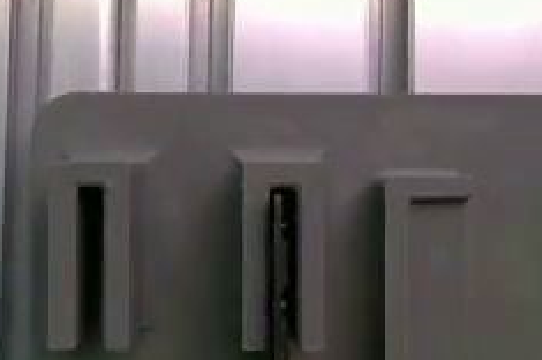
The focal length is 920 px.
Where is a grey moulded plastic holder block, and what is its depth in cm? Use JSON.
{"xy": [91, 192], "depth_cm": 17.5}
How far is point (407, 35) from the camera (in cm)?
20.6
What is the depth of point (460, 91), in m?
0.202
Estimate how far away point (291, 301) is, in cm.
17.3
